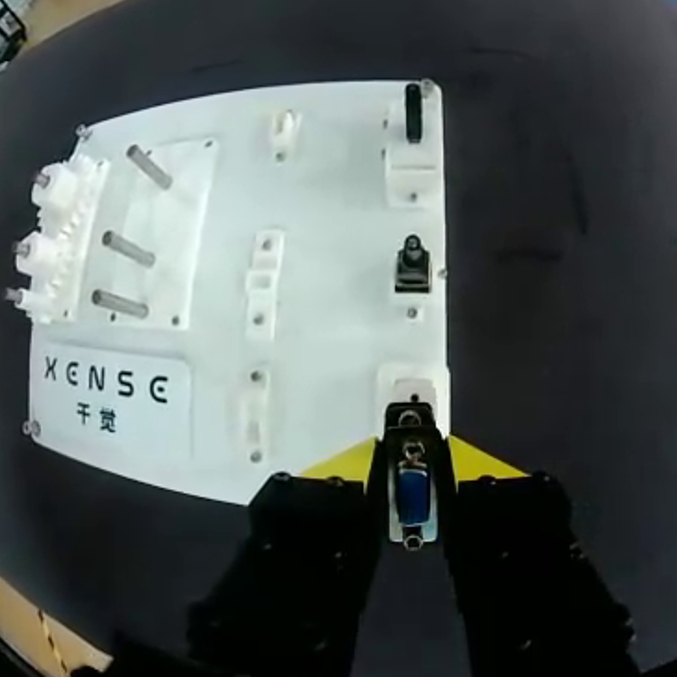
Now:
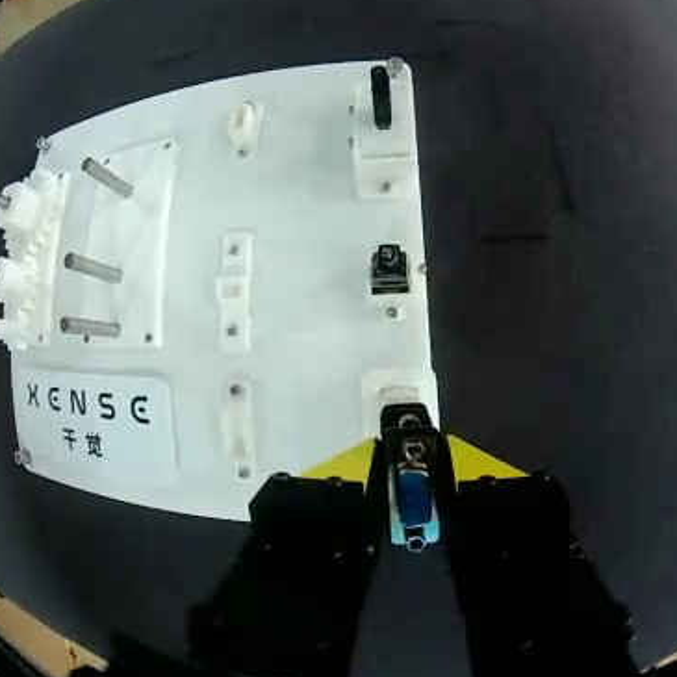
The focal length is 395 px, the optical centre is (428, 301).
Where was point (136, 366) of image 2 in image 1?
[160, 347]
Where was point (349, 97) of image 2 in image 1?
[383, 112]
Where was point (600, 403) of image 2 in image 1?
[605, 415]
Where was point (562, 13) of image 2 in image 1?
[586, 45]
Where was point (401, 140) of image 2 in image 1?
[430, 154]
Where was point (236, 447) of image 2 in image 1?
[251, 432]
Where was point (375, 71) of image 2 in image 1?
[409, 88]
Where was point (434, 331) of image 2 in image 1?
[451, 335]
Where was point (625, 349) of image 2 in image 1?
[633, 365]
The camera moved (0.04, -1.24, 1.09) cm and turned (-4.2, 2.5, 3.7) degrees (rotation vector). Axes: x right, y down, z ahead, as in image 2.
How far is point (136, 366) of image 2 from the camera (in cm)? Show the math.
Same point in image 1: (160, 347)
Lens distortion: too large to triangulate
Depth ≈ 16.6 cm
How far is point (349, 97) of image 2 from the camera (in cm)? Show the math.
Same point in image 1: (383, 112)
Lens distortion: too large to triangulate
Depth ≈ 19.6 cm
